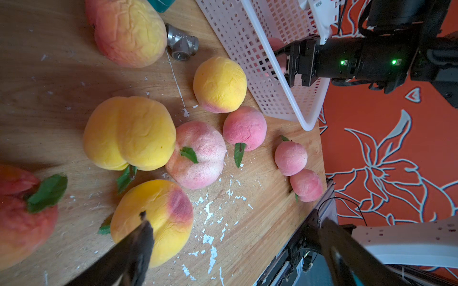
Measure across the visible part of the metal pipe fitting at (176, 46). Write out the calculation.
True size ≈ 3.6 cm
Edge pixels: (172, 56), (184, 32)
Apparent size = sqrt((184 - 172)^2 + (56 - 32)^2) = 27 px
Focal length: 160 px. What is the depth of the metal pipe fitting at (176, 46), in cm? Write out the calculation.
Distance = focal length * true size / apparent size = 160 * 3.6 / 27 = 21.3 cm
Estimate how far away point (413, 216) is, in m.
0.542
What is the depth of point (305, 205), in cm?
50.9
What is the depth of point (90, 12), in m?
0.146
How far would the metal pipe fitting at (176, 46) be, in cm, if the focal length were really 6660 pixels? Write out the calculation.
Distance = focal length * true size / apparent size = 6660 * 3.6 / 27 = 888.0 cm
